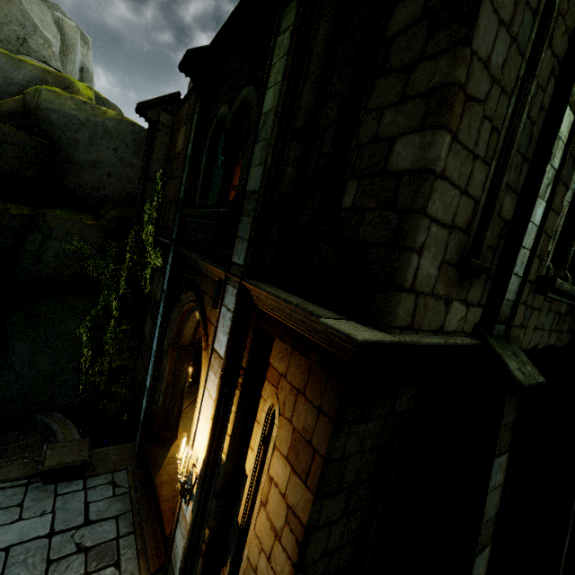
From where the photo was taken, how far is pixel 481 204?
8.71ft

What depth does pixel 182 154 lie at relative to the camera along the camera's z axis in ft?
27.2

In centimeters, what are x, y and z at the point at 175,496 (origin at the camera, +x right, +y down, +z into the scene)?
(-222, 416, 572)

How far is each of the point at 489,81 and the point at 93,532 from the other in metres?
8.95

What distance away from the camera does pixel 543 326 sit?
4.14m

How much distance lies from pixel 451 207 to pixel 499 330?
1827mm

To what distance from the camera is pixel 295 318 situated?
2875 mm

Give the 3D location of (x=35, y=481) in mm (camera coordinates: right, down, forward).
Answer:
(-5496, 4222, 6270)

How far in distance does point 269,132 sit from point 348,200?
5.10 ft

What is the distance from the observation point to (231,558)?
3.92 m

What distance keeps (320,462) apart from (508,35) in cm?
405

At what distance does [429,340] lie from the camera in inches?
98.1

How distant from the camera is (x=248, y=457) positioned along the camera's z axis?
3.88 m

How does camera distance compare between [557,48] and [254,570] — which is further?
[254,570]

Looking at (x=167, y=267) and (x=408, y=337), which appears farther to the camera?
(x=167, y=267)

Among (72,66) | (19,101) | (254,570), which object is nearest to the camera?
(254,570)

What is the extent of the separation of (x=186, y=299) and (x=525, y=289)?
568 cm

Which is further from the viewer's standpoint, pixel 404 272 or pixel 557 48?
pixel 557 48

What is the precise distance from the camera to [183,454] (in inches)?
169

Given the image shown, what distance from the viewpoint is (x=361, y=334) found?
209cm

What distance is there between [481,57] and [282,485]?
4.38m

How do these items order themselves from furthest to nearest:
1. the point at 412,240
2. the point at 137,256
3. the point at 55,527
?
the point at 137,256 → the point at 55,527 → the point at 412,240

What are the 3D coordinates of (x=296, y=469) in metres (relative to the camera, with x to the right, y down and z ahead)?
(0.09, 1.94, 3.07)
